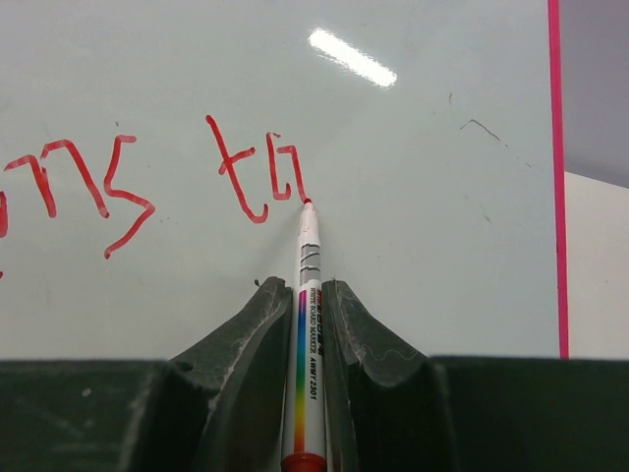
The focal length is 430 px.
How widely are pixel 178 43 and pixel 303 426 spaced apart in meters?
0.154

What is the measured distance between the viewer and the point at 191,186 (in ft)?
0.621

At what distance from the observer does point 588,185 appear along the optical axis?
0.454 metres

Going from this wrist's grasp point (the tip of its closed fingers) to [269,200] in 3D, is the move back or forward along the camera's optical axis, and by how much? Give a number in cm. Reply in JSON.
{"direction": "forward", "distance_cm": 4.8}

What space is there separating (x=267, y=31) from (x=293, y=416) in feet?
0.493

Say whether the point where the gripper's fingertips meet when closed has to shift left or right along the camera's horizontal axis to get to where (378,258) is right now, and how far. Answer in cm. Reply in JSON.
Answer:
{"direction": "right", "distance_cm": 3.4}

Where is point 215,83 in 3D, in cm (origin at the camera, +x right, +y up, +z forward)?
(-4.2, 6.5, 18.1)

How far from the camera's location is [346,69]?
0.187 m

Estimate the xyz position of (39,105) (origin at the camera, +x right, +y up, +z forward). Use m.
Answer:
(-0.111, 0.053, 0.171)

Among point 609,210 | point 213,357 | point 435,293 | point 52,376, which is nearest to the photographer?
point 52,376

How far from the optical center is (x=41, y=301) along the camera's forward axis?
188 millimetres

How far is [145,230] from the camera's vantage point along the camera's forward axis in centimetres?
19.0

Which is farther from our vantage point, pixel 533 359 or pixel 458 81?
pixel 458 81

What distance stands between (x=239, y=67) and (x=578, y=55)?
354mm

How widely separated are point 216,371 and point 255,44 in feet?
0.489

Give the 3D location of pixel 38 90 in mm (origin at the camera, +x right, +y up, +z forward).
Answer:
(-111, 58, 169)

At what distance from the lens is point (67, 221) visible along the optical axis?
183 mm

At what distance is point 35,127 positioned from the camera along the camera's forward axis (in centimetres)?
17.3

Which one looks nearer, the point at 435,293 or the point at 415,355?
the point at 415,355

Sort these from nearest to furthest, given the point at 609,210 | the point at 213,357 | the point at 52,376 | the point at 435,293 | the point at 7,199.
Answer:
the point at 52,376
the point at 213,357
the point at 7,199
the point at 435,293
the point at 609,210

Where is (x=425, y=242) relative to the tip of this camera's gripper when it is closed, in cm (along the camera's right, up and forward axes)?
(5.6, 1.5, 5.5)

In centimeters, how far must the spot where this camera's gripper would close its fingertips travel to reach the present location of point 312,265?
1.0

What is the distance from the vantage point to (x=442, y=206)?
0.663 feet

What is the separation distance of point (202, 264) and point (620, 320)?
0.357m

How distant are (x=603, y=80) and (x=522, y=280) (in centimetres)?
29.4

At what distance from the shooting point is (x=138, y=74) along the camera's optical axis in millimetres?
174

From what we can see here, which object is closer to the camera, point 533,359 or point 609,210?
point 533,359
